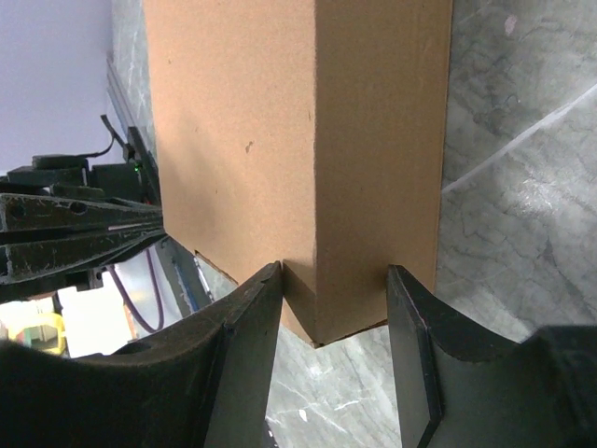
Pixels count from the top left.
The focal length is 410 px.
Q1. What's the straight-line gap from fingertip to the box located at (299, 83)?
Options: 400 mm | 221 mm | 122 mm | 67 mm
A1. 67 mm

